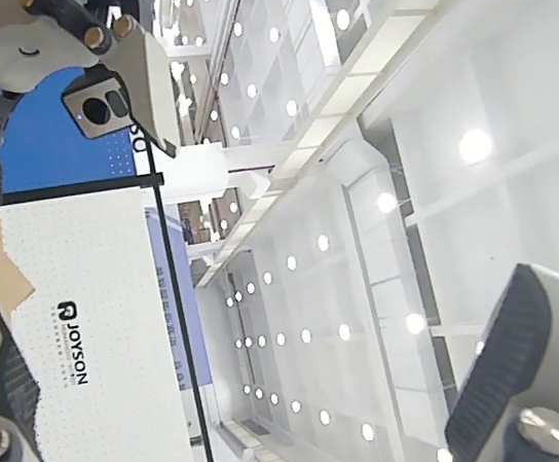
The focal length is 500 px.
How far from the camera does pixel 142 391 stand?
91.24 inches

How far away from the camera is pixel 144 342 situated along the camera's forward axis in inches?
93.50

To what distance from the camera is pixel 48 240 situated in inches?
93.43

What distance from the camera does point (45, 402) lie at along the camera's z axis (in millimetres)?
2204

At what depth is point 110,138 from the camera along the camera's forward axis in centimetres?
254.5

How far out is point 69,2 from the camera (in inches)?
7.71
